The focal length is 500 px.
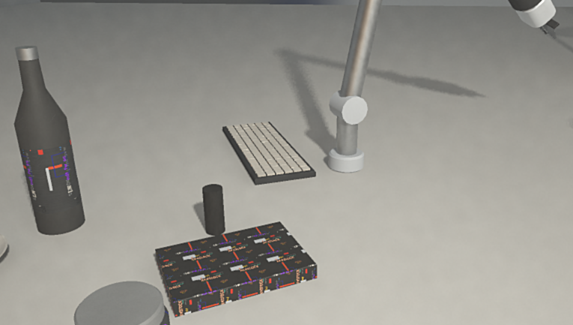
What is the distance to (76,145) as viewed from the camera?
1.23 meters

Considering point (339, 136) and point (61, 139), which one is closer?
point (61, 139)

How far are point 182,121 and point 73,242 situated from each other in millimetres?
643

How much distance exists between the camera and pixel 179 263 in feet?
2.32

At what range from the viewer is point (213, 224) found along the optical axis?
814 mm

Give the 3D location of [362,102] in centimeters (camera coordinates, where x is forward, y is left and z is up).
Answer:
(100.4, -15.3, 12.1)

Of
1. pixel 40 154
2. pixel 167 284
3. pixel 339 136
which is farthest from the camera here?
pixel 339 136

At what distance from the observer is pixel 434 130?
1299 mm

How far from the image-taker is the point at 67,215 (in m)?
0.83

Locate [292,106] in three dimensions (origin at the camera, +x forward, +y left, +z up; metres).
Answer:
(1.533, -0.019, 0.173)

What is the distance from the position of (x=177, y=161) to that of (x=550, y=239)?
0.76 m

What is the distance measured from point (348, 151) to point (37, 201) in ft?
1.93

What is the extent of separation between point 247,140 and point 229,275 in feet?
1.83

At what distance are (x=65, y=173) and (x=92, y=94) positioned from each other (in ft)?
3.19

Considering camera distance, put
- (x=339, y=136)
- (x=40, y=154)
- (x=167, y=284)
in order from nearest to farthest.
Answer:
(x=167, y=284) → (x=40, y=154) → (x=339, y=136)

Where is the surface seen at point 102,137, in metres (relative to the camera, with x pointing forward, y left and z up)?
(1.282, 0.469, 0.063)

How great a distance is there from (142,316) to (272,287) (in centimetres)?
29.0

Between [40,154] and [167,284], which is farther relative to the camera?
[40,154]

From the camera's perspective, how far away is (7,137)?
4.236 feet

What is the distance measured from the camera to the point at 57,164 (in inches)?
31.29

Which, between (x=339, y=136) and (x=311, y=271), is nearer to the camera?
(x=311, y=271)

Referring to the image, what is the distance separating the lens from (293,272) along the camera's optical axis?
687 mm

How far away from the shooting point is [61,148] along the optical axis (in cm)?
79.5
